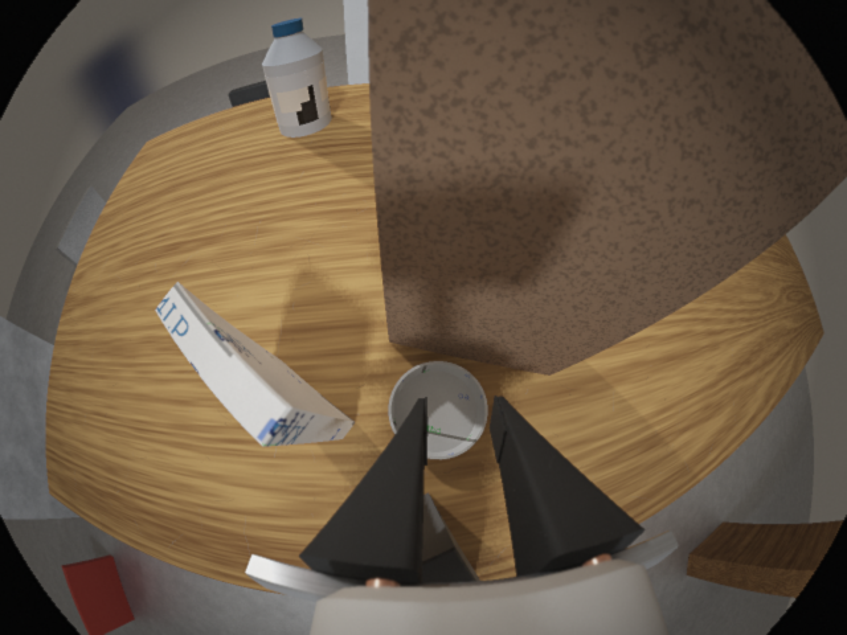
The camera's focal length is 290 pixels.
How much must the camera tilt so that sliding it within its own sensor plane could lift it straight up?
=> Roughly 67 degrees
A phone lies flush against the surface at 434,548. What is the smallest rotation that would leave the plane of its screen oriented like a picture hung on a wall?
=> Roughly 1 degree
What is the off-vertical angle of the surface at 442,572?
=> Roughly 90 degrees
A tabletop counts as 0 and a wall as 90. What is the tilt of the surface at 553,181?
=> Roughly 90 degrees
